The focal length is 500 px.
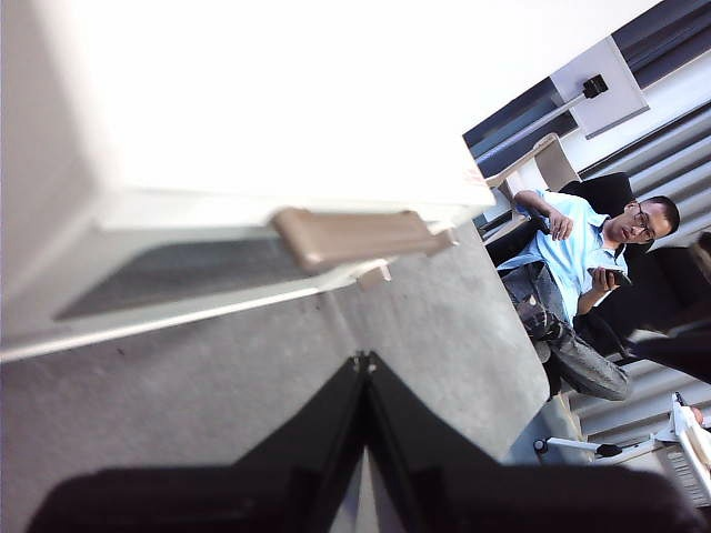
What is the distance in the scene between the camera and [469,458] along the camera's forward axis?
0.263 ft

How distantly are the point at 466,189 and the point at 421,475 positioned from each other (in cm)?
33.3

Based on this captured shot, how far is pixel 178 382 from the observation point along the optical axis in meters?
0.356

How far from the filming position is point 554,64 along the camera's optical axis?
4.801ft

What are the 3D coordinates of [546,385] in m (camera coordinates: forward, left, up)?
(0.961, -0.346, -0.226)

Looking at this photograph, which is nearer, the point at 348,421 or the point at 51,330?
the point at 348,421

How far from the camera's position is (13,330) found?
232 millimetres

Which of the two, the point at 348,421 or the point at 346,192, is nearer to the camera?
the point at 348,421

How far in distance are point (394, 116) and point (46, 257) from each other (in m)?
0.227

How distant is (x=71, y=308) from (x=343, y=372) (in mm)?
176

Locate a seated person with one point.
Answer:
(578, 268)

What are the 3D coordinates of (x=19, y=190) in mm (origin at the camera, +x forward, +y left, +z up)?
(146, 99, 22)

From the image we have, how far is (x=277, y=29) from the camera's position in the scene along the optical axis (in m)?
0.253

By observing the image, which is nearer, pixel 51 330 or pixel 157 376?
pixel 51 330

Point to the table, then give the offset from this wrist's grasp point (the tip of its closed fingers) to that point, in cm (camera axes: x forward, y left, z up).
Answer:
(168, 401), offset (22.0, 13.3, -6.1)

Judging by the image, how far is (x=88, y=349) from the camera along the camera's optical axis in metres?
0.317

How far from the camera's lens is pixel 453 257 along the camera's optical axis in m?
0.876

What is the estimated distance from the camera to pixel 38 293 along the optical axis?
19.8 cm

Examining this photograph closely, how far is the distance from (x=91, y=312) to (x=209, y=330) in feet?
0.480
